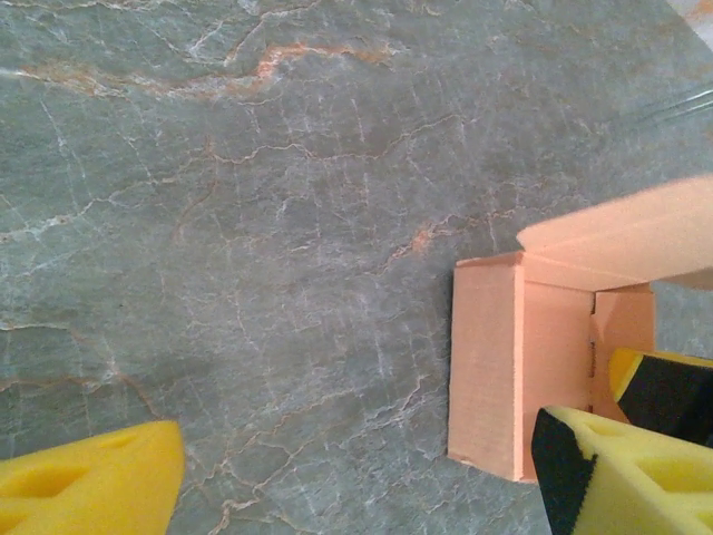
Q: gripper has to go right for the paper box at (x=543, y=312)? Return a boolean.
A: True
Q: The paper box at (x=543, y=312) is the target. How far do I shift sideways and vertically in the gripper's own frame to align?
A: Right by 12.2 cm; down by 7.8 cm.
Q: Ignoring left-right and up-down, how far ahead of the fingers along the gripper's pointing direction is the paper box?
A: 17.7 cm.
